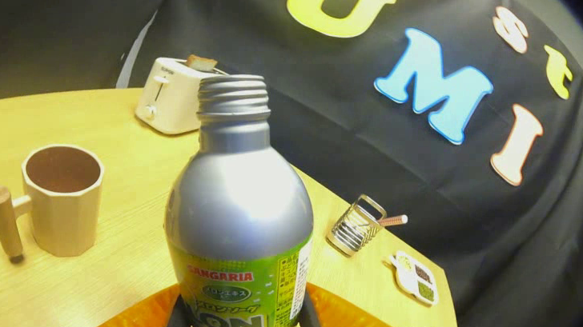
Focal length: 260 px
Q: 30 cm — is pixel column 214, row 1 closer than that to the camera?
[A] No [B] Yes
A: [A]
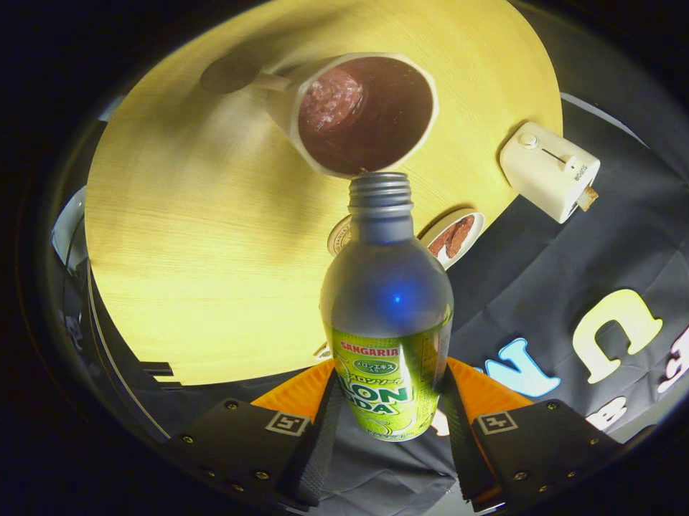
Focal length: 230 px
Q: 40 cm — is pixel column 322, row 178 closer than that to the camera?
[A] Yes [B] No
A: [A]
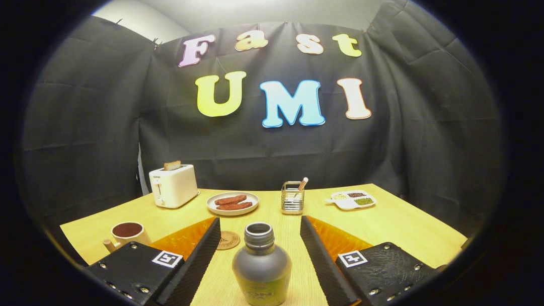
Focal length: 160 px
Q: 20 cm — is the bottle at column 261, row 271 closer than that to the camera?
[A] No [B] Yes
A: [B]
